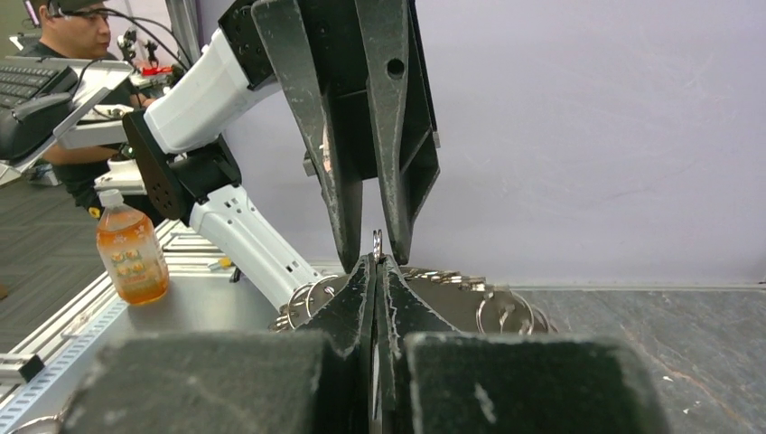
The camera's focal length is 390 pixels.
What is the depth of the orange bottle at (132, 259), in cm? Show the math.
Real size ≈ 20.5 cm
Endpoints: (108, 190), (148, 302)
Size in the image = √((148 - 108)² + (302 - 190)²) = 119 px
Distance = focal length × real size / size in the image = 390 × 20.5 / 119 = 67.2 cm
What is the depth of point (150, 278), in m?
0.684
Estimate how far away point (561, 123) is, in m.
0.627
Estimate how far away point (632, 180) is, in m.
0.659
